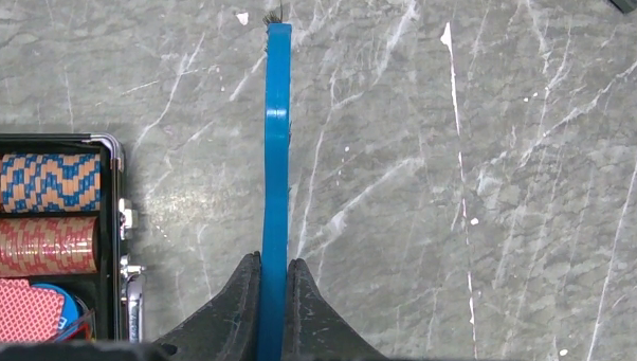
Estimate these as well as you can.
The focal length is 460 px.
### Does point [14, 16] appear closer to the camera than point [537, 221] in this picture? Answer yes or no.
yes

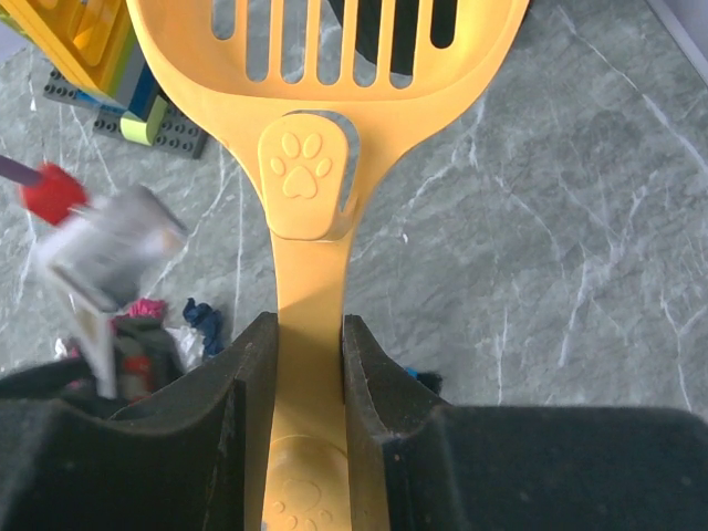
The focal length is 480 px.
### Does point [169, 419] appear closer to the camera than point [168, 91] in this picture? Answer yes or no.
yes

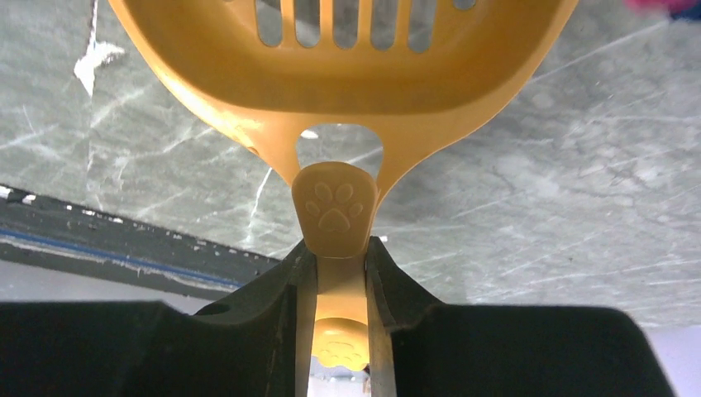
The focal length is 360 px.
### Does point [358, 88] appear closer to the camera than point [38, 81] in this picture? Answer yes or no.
yes

